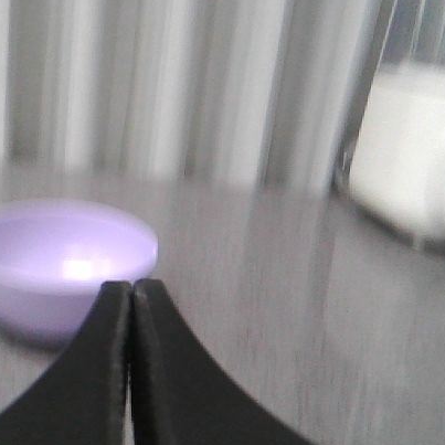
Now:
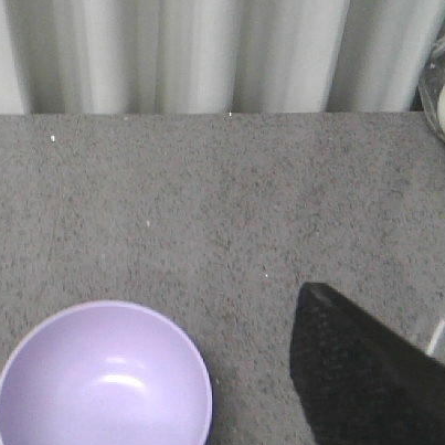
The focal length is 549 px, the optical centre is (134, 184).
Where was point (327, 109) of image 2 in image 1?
[261, 189]
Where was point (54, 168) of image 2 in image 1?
[25, 186]
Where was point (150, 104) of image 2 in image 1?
[113, 167]
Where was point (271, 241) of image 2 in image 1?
[213, 236]
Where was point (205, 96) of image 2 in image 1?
[161, 162]
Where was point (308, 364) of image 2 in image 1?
on the gripper
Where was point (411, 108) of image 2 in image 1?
[329, 192]
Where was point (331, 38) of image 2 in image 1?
[263, 121]
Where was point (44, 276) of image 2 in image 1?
hidden
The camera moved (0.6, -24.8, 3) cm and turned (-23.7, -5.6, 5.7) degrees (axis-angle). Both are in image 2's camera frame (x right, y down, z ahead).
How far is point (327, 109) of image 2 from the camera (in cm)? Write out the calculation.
In image 1: (261, 189)
Lens distortion: small
Corrected for the turn = (261, 189) rotated by (23.7, 5.6, -5.7) degrees = (322, -72)
Parallax in y = -72 - 109 = -181 px
Pixels from centre = -72 - 184 = -256 px
Depth = (focal length * move down - pixels from centre * move ahead) / parallax = (549 * (-24.8) - (-256) * 3) / (-181) = (-13615.2 - (-768)) / (-181) = -12847.2 / (-181) = 71.0 cm
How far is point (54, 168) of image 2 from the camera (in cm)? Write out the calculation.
In image 1: (25, 186)
Lens distortion: small
Corrected for the turn = (25, 186) rotated by (23.7, 5.6, -5.7) degrees = (63, -43)
Parallax in y = -43 - 168 = -211 px
Pixels from centre = -43 - 184 = -227 px
Depth = (focal length * move down - pixels from centre * move ahead) / parallax = (549 * (-24.8) - (-227) * 3) / (-211) = (-13615.2 - (-681)) / (-211) = -12934.2 / (-211) = 61.3 cm
